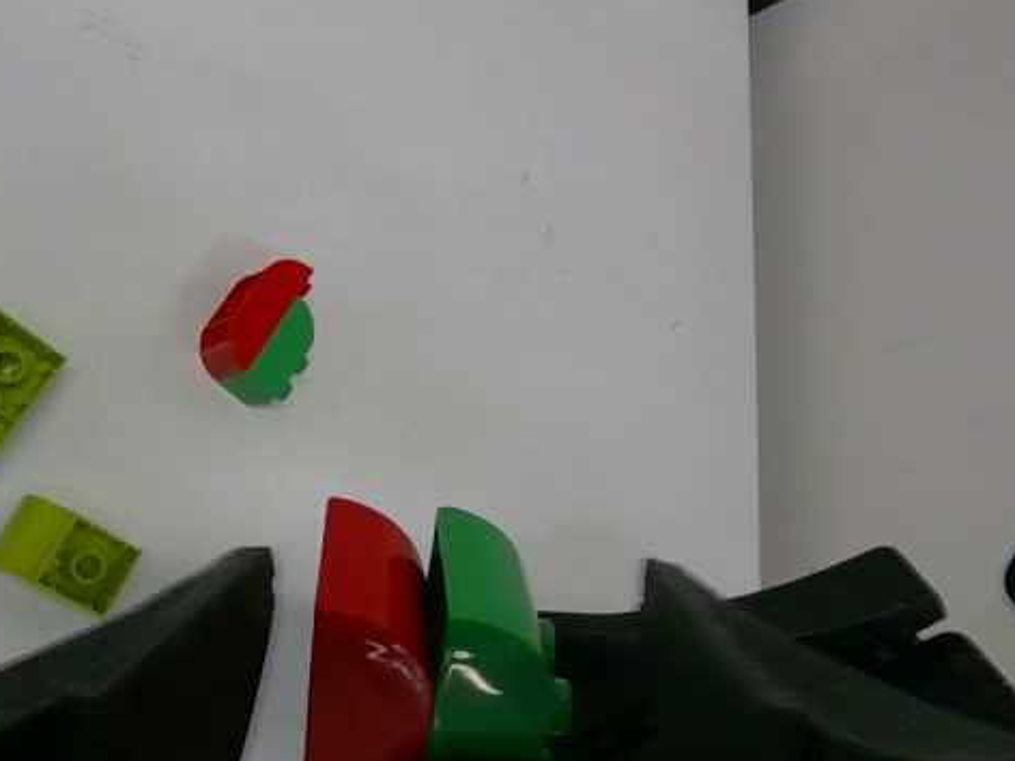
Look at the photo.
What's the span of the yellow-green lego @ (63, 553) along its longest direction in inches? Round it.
2 inches.
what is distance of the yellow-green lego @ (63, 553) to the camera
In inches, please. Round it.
13 inches.
